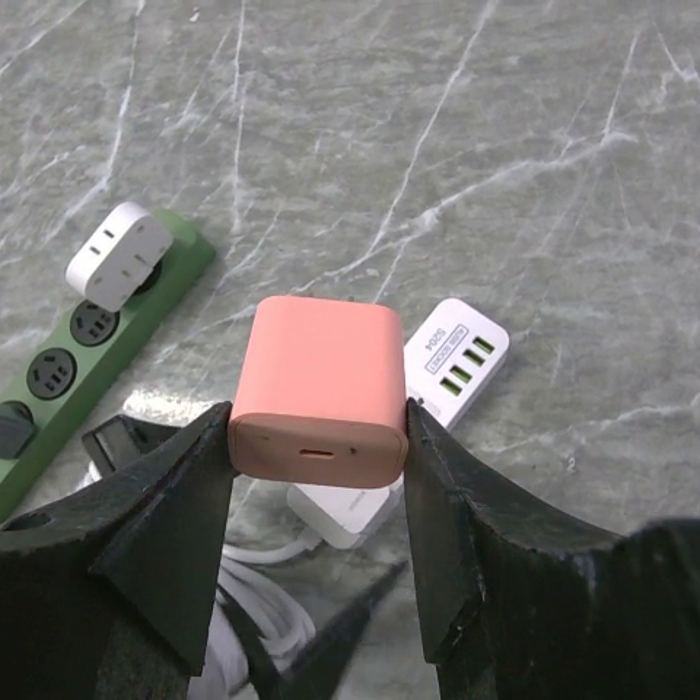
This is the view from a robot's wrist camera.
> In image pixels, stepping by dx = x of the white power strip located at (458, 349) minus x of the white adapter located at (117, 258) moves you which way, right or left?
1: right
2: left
1
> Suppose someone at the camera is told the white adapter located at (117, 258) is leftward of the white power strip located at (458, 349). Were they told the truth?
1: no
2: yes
2
